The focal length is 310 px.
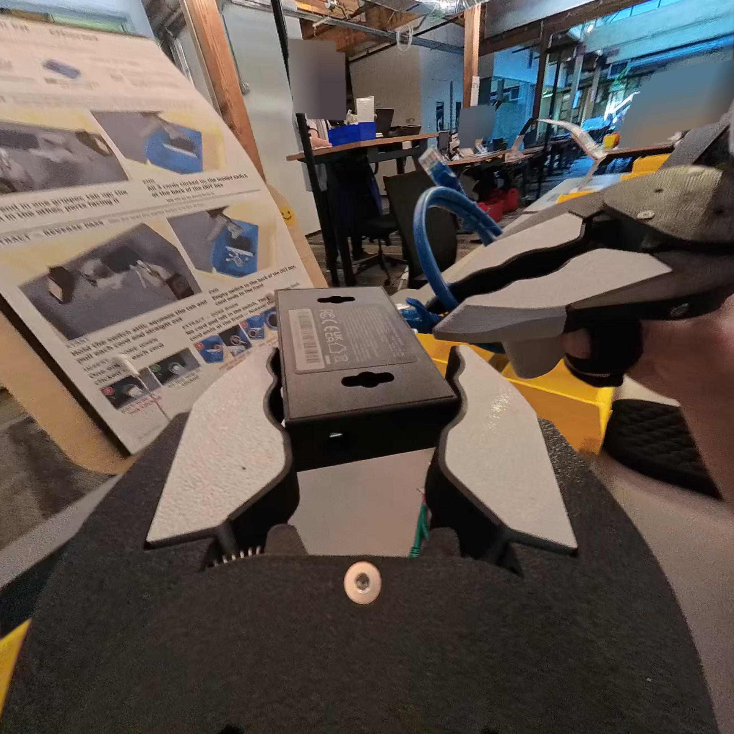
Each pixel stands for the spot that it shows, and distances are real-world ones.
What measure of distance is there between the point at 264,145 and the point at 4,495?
4926mm

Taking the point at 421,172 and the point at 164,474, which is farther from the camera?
the point at 421,172

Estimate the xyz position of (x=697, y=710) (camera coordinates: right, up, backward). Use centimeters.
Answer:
(4.4, -4.6, -4.1)

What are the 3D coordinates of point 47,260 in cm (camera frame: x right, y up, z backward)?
(-26.7, 8.9, -25.7)

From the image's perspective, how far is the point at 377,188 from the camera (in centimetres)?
317.1

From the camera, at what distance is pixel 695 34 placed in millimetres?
4446

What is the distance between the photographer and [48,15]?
243.7 cm

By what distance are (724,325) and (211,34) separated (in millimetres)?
3338

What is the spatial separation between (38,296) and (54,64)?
250mm

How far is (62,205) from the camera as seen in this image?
0.27m

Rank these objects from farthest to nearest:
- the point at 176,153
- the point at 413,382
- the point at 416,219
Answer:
the point at 176,153, the point at 416,219, the point at 413,382

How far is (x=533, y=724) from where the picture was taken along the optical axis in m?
0.04

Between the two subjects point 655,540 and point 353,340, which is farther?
point 655,540

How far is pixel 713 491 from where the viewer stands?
1.062 ft

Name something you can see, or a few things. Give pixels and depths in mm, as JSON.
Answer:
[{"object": "black switch", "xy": [349, 345], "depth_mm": 111}]

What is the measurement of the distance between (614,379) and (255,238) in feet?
1.28

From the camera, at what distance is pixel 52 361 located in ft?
0.84

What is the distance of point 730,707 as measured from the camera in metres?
0.21
